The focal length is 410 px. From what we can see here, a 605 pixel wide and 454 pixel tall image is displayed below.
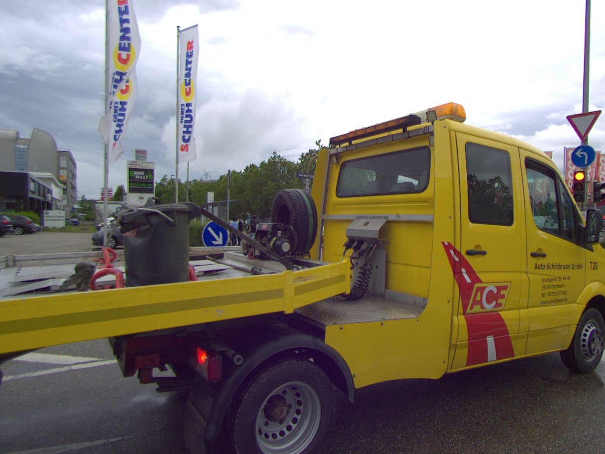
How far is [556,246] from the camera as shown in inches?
152

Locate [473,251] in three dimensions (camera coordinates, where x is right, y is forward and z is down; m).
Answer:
(1.35, 3.20, 0.18)

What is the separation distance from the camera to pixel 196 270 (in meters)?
2.80

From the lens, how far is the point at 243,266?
10.5 ft

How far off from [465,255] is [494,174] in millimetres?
738

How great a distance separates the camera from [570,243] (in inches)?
158

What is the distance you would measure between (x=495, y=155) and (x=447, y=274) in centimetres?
119

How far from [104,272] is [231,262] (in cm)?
97

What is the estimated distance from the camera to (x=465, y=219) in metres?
3.27

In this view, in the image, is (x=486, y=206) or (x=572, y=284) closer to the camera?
(x=486, y=206)

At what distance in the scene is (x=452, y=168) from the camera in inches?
125

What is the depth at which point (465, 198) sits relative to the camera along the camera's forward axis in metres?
3.31

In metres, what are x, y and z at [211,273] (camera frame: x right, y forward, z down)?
(-0.64, 2.95, 0.31)

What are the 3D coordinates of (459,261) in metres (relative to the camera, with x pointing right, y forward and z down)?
(1.22, 3.16, 0.26)

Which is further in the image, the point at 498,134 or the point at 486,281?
the point at 498,134

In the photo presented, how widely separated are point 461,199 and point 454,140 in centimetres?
46

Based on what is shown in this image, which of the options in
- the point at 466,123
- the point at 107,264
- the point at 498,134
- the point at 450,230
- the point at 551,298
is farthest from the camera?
the point at 551,298

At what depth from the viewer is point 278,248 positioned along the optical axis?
3623mm

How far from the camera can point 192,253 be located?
374 centimetres

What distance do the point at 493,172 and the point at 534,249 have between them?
860 millimetres

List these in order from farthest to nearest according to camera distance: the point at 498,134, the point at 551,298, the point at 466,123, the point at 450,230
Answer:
the point at 551,298 → the point at 498,134 → the point at 466,123 → the point at 450,230

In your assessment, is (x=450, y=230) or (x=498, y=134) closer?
(x=450, y=230)

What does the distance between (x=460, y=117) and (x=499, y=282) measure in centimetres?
138
